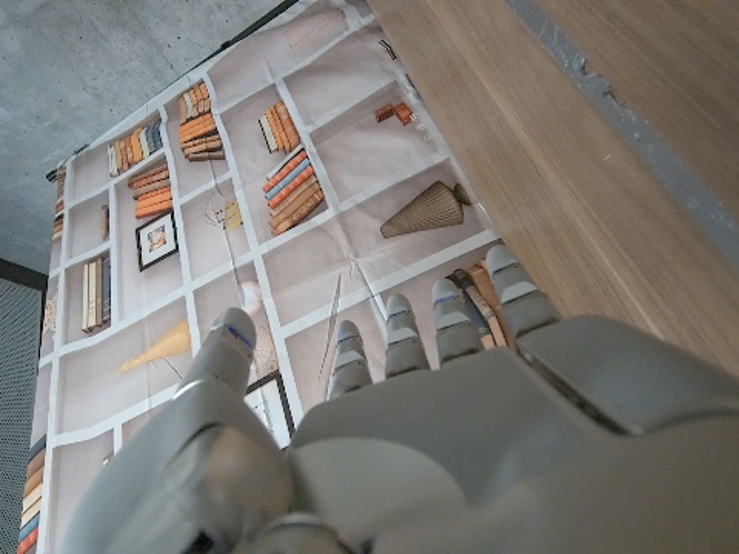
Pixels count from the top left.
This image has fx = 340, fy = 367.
the point at (327, 114) camera distance (inches)	25.7
farthest of the point at (100, 33) and the point at (237, 274)	point at (100, 33)
farther target (the point at (225, 76), the point at (240, 202))	point at (225, 76)
lens-to-point at (431, 206) distance (inches)	21.0
